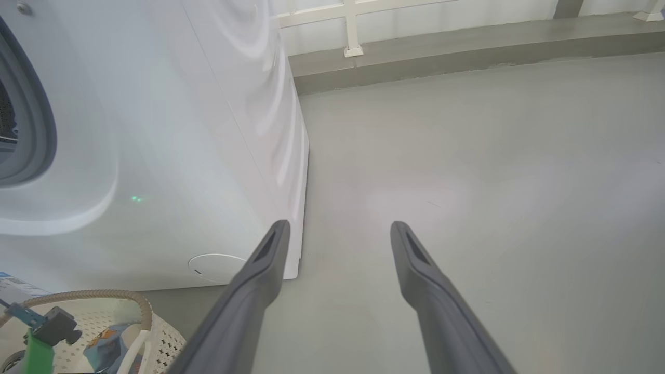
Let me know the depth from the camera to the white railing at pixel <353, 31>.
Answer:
Roughly 858 millimeters.
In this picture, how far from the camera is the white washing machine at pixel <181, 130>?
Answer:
Roughly 211 millimeters.
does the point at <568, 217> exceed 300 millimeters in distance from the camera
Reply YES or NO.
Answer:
YES.
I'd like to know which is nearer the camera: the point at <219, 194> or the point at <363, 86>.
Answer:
The point at <219, 194>.
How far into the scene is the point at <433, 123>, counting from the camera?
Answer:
Roughly 704 millimeters.
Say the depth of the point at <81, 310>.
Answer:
Roughly 345 millimeters.
